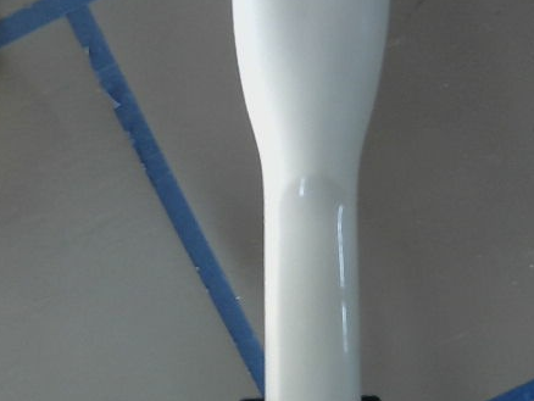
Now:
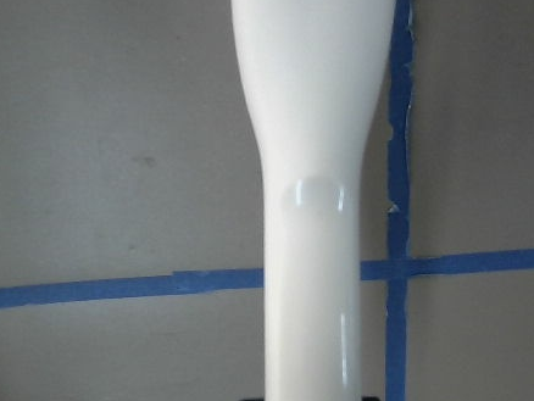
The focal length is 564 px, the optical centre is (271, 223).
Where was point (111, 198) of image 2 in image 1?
[528, 293]
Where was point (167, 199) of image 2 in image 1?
out of view
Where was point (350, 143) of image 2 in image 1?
moved
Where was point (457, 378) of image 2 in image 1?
out of view
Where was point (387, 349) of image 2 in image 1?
out of view
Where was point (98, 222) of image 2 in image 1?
[521, 322]
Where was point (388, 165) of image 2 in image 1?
out of view
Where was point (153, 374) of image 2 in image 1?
out of view
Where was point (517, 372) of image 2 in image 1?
out of view
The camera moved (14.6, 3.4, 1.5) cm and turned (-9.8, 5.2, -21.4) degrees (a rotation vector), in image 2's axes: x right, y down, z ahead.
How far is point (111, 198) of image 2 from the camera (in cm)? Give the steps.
Same point in image 1: (528, 293)
Lens distortion: small
With the camera's turn undone = (528, 293) rotated by (9.8, -5.2, 21.4) degrees = (442, 273)
Shift in x = 442 - 111 = 331 px
Pixels from centre = 442 - 271 = 171 px
Depth = (focal length * move right - pixels from centre * move ahead) / shift = (564 * 14.6 - 171 * 1.5) / 331 = (8234.4 - 256.5) / 331 = 7977.9 / 331 = 24.1 cm
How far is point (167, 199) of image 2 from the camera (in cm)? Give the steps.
Same point in image 1: out of view, so can't triangulate
Depth by eye ~ 24.1 cm
